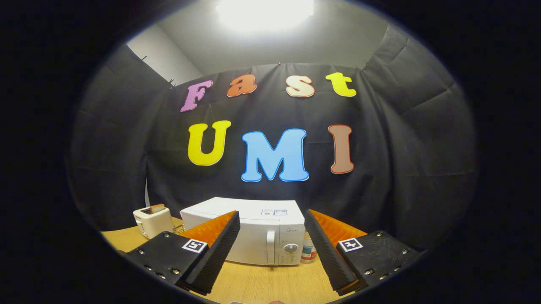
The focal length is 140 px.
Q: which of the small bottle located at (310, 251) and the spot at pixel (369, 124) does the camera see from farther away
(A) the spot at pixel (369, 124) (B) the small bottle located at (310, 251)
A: (A) the spot at pixel (369, 124)
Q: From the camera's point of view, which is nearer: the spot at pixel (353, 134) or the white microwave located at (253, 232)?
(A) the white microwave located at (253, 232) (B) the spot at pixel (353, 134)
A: (A) the white microwave located at (253, 232)
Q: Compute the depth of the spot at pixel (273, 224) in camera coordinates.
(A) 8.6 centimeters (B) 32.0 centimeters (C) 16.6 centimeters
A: (B) 32.0 centimeters
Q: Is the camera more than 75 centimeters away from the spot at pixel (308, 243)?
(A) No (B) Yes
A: (A) No
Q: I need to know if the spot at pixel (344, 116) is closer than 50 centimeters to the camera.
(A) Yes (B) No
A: (B) No
